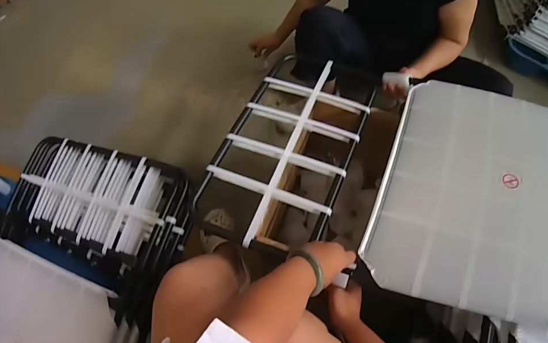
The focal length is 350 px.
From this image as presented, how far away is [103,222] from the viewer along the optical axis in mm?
809

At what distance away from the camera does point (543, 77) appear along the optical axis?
1.489 m

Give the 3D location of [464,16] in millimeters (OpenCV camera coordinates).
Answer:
(516, -467, 823)

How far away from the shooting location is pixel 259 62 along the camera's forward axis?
131.5 centimetres

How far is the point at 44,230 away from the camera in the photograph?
0.821 m

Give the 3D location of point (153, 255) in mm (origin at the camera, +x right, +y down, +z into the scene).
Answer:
(-285, 188, 780)

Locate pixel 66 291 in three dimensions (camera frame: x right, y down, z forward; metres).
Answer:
(-0.488, 0.250, 0.681)

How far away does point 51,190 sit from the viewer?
865mm

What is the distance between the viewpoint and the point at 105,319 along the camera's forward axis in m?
0.655

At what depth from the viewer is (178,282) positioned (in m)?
0.486

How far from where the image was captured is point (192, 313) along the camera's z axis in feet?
1.462

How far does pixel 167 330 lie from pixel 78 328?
366 mm

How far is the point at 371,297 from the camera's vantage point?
0.808 meters
